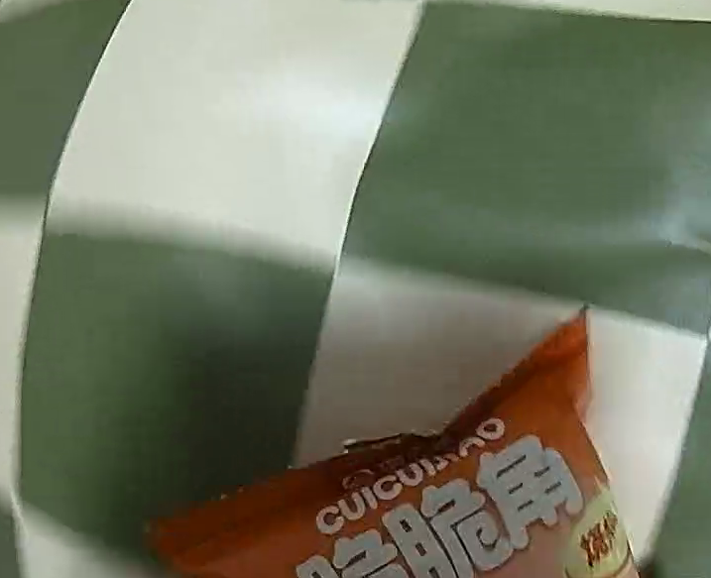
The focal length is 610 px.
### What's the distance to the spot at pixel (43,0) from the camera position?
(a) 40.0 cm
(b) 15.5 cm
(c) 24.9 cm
b

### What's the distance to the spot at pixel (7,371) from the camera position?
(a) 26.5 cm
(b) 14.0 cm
b

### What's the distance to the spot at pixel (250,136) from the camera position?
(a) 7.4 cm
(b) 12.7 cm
b

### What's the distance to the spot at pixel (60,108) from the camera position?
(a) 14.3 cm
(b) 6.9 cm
a

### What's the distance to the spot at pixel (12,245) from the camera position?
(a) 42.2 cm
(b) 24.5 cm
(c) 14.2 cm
c

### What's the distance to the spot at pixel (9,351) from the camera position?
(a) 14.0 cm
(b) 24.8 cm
a

